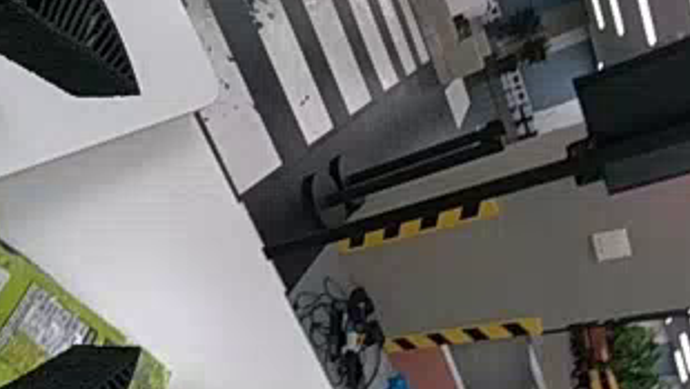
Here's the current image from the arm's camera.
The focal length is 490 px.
does pixel [181, 147] exceed 0.8 ft in distance from the camera
yes
Can you tell how far pixel [481, 370] is from the camera? A rough figure will do.
14 ft
Say which is more distant from the camera: pixel [477, 27] or pixel [381, 305].
pixel [477, 27]
How far away does pixel [379, 32] sit from the point where this was shot? A rough figure will do.
14 ft
Depth of pixel [415, 336] from the viewer? A rough figure will do.
8 ft
What distance is pixel [457, 161] from the camera at? A rough figure will do.
7 ft
From pixel [379, 32], how far is pixel [381, 305]? A rough figure will do.
9 ft
